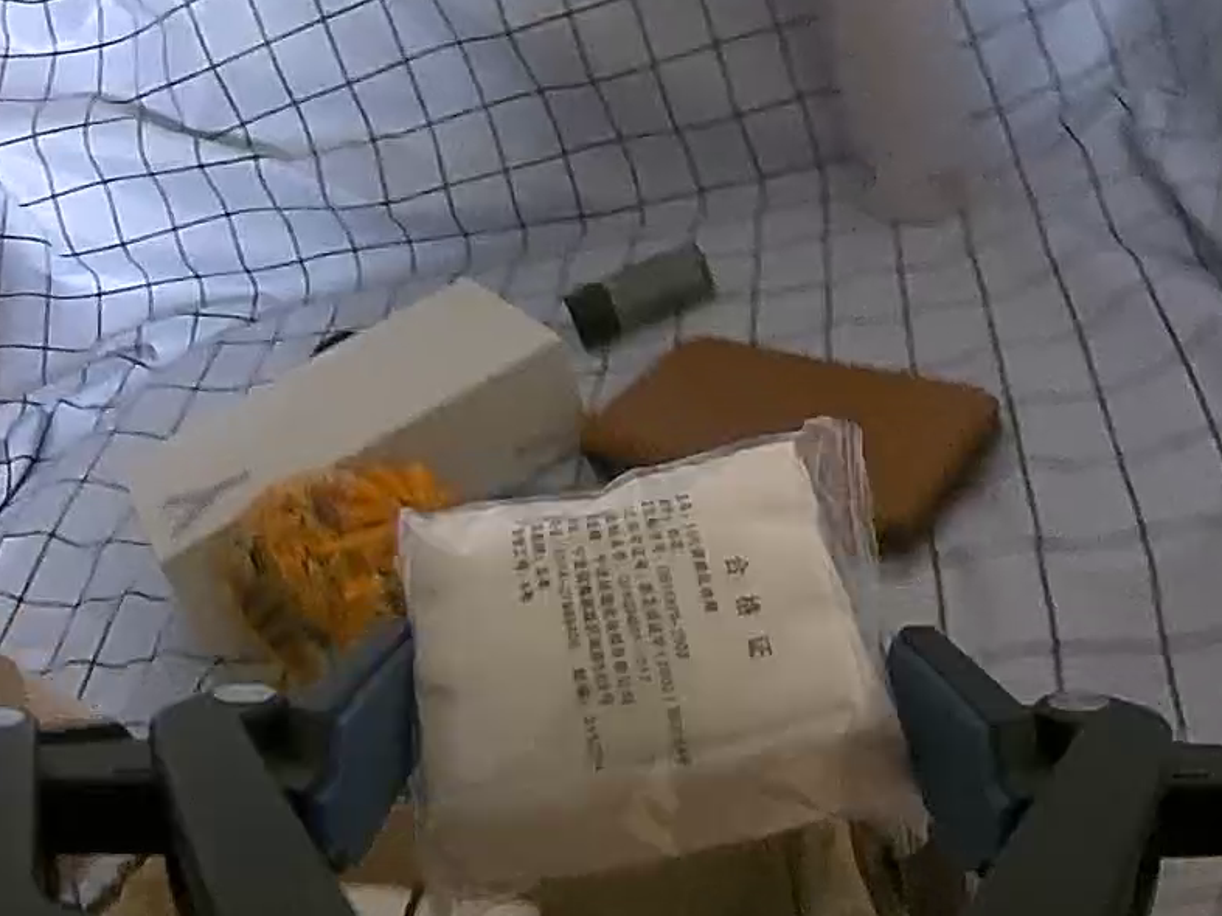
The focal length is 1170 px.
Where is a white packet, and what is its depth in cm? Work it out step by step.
Pixel: (649, 659)
Edges: (417, 698), (863, 624)
Span in the image = √((863 − 417)² + (698 − 624)²) = 452 px
Physical span ≈ 5.0 cm
Depth = focal length × physical span ÷ span in the image = 1170 × 5.0 ÷ 452 = 12.9 cm
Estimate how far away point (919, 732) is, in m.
0.115
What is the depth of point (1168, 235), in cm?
47.2
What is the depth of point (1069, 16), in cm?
54.7
